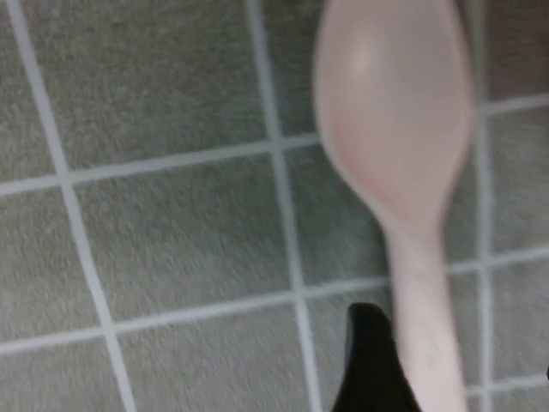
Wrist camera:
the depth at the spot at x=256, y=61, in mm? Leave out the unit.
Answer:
135
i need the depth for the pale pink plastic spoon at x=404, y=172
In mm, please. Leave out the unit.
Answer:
142
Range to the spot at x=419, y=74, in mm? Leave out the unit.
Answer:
134
